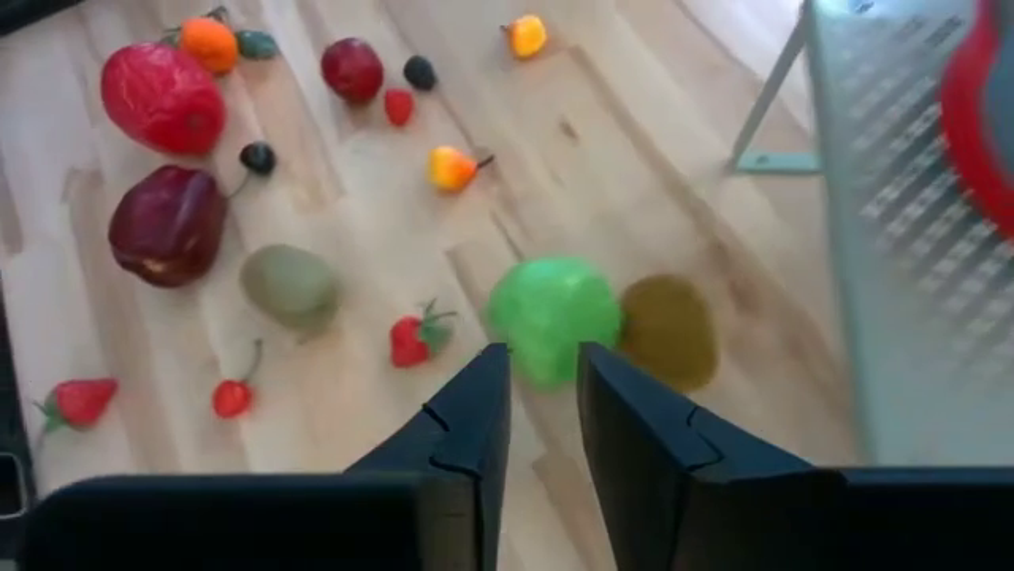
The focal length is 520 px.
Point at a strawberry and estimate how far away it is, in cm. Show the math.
Position in the image: (420, 335)
Edges: (411, 316), (433, 356)
Apparent size = sqrt((433 - 411)^2 + (356 - 316)^2) = 46 px
Real size ≈ 3.0 cm
Distance from the camera = focal length * real size / apparent size = 520 * 3.0 / 46 = 33.9 cm
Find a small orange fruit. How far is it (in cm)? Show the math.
Position in the image: (526, 30)
Edges: (510, 44), (544, 27)
Apparent size = sqrt((544 - 510)^2 + (44 - 27)^2) = 38 px
Real size ≈ 3.0 cm
Distance from the camera = focal length * real size / apparent size = 520 * 3.0 / 38 = 41.1 cm
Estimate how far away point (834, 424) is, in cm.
31.0
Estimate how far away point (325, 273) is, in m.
0.34
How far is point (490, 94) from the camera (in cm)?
41.0
